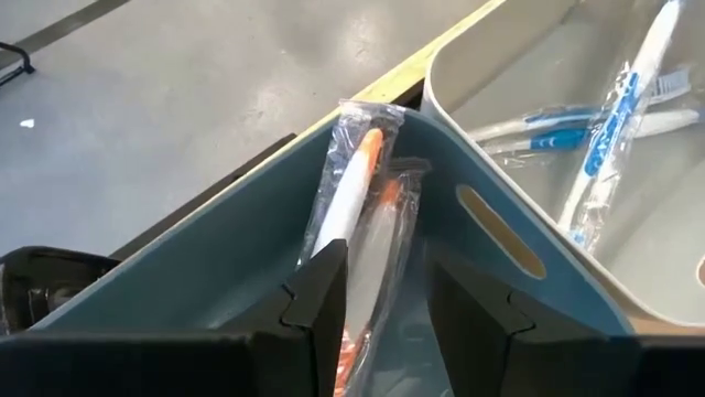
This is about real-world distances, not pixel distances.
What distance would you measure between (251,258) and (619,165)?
0.20m

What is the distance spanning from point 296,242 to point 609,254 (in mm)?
176

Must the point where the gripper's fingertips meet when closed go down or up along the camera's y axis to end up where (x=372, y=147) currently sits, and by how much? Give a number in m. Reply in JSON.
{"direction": "up", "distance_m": 0.040}

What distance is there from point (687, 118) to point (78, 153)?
140.0 cm

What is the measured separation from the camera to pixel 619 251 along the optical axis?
0.20m

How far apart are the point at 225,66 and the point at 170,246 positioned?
1.26m

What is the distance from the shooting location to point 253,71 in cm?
122.8

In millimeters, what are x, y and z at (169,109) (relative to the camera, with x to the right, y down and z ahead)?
(-612, -302, 1169)

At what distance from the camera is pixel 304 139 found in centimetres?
13.8

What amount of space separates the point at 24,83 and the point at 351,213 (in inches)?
61.50

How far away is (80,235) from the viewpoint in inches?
40.78

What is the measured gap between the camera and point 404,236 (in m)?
0.15

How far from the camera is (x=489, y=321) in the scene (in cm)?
6.5

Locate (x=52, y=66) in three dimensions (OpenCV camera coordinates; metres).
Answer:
(-1.029, -0.457, 1.201)

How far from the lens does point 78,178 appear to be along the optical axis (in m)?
1.09

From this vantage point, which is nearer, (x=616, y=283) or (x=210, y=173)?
(x=616, y=283)

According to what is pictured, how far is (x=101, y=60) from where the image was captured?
121.7cm

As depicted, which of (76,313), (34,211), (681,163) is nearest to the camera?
(76,313)

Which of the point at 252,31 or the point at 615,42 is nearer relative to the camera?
the point at 615,42

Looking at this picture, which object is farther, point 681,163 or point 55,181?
point 55,181

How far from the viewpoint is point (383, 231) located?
148 millimetres

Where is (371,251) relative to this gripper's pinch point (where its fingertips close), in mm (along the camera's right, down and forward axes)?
(-3, 2, 38)

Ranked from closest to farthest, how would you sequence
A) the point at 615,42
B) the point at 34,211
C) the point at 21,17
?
1. the point at 615,42
2. the point at 34,211
3. the point at 21,17

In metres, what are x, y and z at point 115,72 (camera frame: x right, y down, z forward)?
(-0.817, -0.440, 1.204)

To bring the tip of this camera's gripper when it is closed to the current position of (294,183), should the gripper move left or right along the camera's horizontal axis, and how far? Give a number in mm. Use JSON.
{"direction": "left", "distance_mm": 35}

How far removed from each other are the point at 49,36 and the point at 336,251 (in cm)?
166.7

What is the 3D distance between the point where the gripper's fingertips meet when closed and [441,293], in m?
0.02
